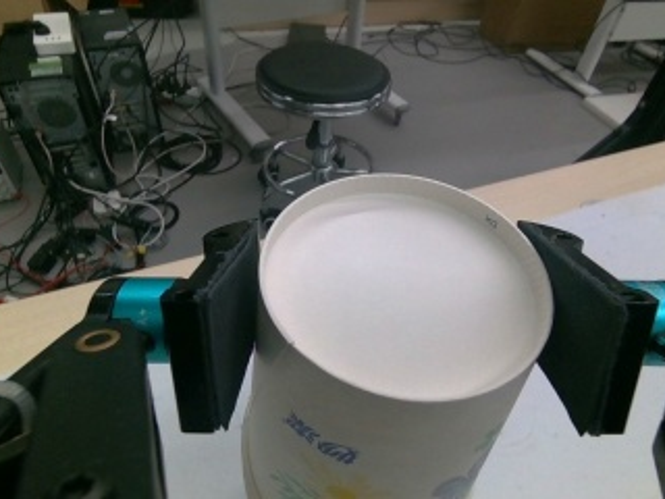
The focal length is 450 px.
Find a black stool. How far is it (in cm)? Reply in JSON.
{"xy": [321, 80], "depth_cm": 100.8}
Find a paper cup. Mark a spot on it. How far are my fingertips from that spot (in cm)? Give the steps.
Where the fingertips would meet: pixel (385, 278), depth ≈ 11.4 cm
Paper cup: pixel (406, 294), depth ≈ 8.2 cm
Ahead = object depth - fingertip depth = 8.2 - 11.4 = -3.2 cm
Right of the fingertips ≈ 0.1 cm
Down from the fingertips ≈ 0.1 cm
Straight-line distance = sqrt(ahead^2 + right^2 + down^2) = sqrt((-3.2)^2 + 0.1^2 + 0.1^2) = 3.2 cm
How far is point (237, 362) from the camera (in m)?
0.083
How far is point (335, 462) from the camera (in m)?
0.074
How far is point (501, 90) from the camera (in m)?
2.016
